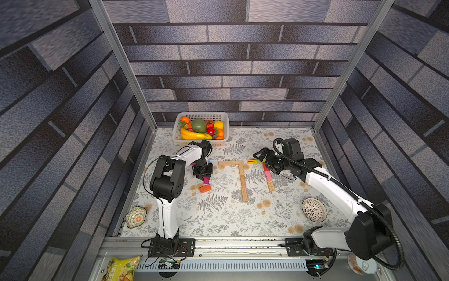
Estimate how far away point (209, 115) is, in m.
1.189
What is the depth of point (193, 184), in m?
0.956
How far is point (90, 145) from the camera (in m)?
0.686
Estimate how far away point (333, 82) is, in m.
1.006
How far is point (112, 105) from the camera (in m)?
0.822
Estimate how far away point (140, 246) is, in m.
0.738
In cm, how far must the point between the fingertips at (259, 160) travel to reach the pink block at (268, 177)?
19.6
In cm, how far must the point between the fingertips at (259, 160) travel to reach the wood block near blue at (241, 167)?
20.7
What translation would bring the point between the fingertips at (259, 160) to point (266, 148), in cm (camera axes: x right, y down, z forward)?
1.1, -6.2, -8.8
